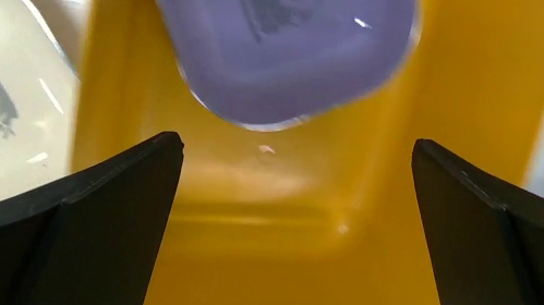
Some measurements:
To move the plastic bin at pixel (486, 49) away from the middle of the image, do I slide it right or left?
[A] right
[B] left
[A] right
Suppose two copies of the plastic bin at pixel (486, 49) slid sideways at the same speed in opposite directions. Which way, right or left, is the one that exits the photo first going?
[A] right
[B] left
[A] right
